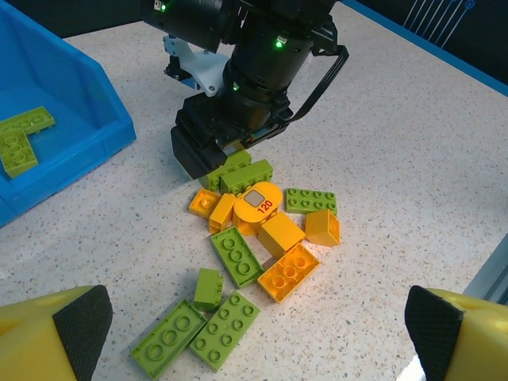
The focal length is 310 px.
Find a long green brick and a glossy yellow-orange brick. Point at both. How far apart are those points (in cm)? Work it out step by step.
Long green brick: pixel (244, 269), depth ≈ 32.4 cm
Glossy yellow-orange brick: pixel (282, 278), depth ≈ 30.8 cm
Difference in the image plane ≈ 4.0 cm
Depth difference = 32.4 - 30.8 = 1.6 cm
Total distance = √(difference in the image plane² + depth difference²) = √(4.0² + 1.6²) = 4.3 cm
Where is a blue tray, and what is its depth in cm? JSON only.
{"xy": [46, 73], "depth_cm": 41.7}
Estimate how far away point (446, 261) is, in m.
0.368
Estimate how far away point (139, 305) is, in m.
0.297
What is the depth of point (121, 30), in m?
0.582
